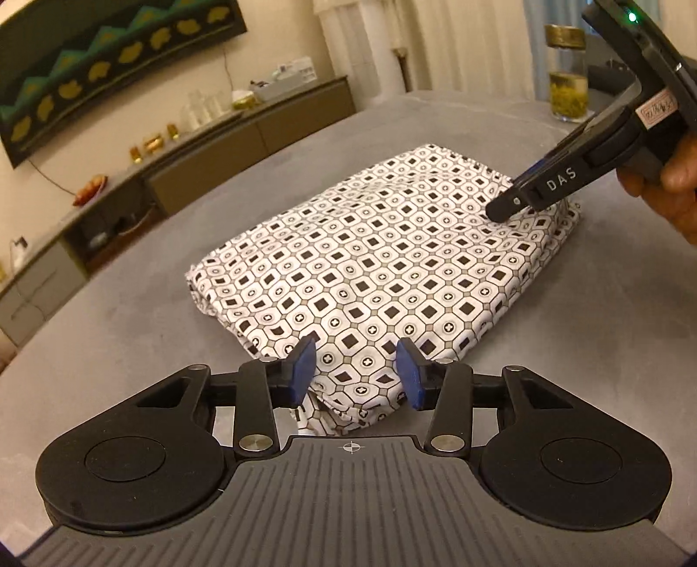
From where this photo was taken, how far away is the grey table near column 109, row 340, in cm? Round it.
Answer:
24
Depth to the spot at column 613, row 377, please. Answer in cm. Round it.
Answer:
13
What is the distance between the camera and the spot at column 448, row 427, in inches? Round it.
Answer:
3
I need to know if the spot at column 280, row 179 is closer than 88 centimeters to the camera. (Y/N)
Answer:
Y.
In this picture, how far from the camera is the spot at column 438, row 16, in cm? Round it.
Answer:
137
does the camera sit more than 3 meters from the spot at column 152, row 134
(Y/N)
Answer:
N.
